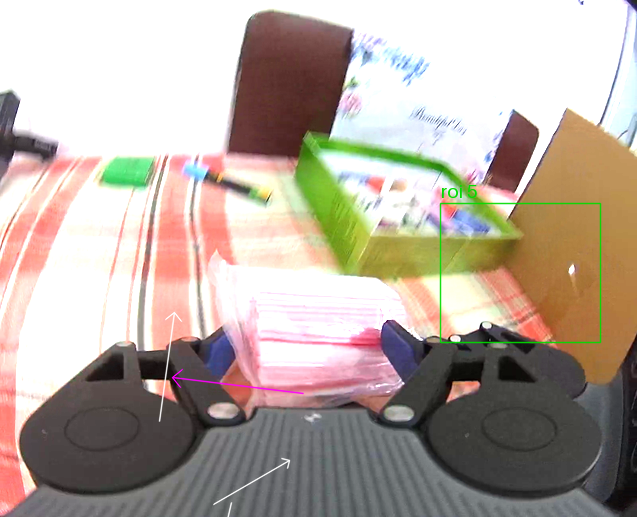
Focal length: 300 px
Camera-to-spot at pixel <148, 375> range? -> 3 in.
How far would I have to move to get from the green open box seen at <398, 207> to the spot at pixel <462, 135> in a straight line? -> 16 in.
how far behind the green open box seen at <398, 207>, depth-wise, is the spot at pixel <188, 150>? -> 5 in.
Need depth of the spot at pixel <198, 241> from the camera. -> 11 in.
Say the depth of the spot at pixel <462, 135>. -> 23 in.
